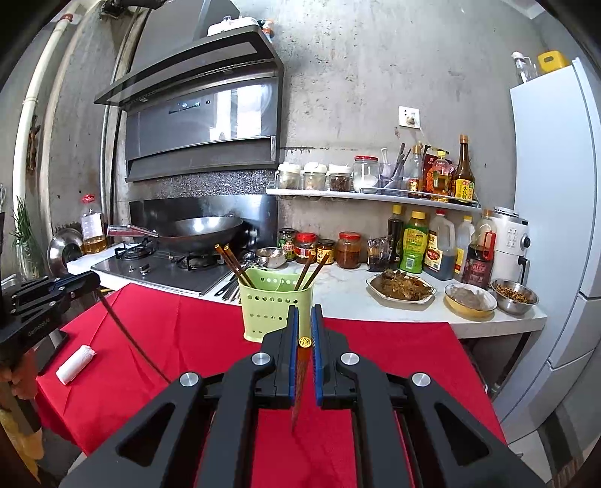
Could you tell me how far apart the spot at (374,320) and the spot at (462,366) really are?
Roughly 9.9 inches in a straight line.
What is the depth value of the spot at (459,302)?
Around 20.8 inches.
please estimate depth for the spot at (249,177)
36.3 inches from the camera.
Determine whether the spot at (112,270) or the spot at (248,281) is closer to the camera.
The spot at (248,281) sits closer.
